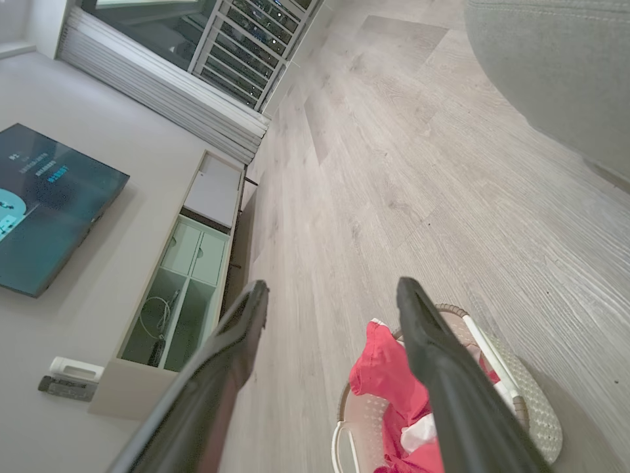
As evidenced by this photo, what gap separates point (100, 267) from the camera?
6.186 ft

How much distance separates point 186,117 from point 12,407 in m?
3.312

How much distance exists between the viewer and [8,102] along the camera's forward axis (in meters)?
2.474

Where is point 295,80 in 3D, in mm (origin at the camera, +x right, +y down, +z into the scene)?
(-219, -1777, 3745)

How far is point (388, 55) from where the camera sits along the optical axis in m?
1.539

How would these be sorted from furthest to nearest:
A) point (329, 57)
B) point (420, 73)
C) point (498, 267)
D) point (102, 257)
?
point (329, 57) → point (102, 257) → point (420, 73) → point (498, 267)

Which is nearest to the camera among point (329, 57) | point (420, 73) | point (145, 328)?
point (420, 73)

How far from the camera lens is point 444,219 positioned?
0.760 m

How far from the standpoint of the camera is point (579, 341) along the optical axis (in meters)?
0.431

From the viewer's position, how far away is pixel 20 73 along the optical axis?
2.833 metres

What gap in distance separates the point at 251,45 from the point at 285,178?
2568 mm

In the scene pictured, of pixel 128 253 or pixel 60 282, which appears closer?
pixel 60 282

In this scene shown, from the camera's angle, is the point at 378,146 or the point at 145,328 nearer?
the point at 378,146

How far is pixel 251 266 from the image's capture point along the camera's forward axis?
208.4 centimetres

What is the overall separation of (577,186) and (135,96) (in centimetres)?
428.3

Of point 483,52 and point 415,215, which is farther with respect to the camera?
point 415,215

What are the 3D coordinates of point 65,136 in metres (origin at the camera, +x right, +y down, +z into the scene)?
(-1.917, -0.766, 2.561)

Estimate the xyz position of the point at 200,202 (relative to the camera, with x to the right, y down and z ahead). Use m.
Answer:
(-0.760, -0.222, 2.213)

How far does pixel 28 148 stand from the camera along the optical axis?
6.957ft

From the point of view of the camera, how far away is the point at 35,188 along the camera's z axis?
1.912 metres

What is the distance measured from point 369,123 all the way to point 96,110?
9.583ft

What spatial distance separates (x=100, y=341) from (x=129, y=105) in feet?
9.486

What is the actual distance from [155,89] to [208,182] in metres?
1.986
